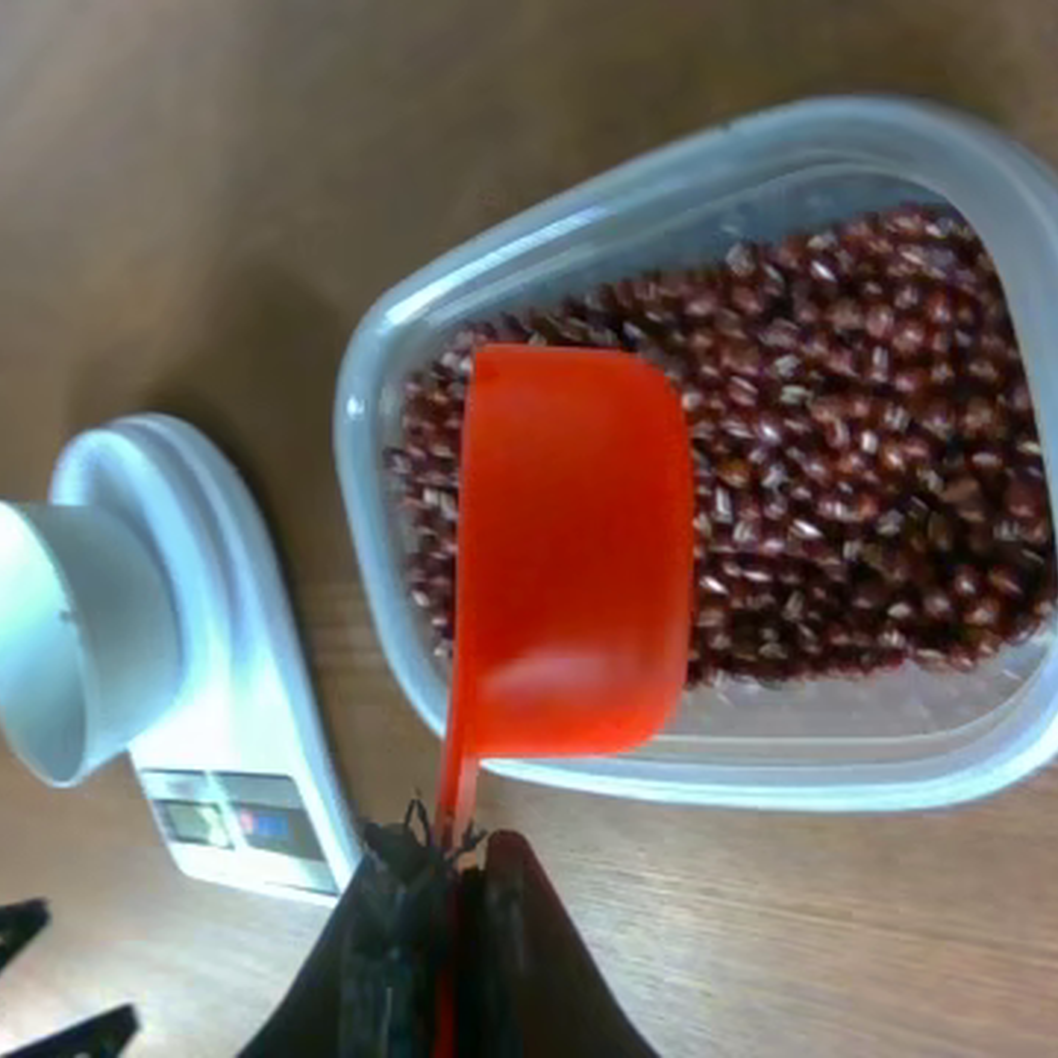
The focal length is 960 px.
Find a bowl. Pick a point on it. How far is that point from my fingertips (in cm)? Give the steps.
Where the fingertips would meet: at (465, 877), depth ≈ 9.5 cm
Bowl: at (107, 636), depth ≈ 35.5 cm
Ahead = object depth - fingertip depth = 35.5 - 9.5 = 26.0 cm
Right of the fingertips ≈ -13.4 cm
Down from the fingertips ≈ 0.6 cm
Distance = √(ahead² + right² + down²) = √(26.0² + (-13.4)² + 0.6²) = 29.3 cm
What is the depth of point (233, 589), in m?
0.381
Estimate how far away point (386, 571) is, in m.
0.237
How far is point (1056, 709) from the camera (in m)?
0.135
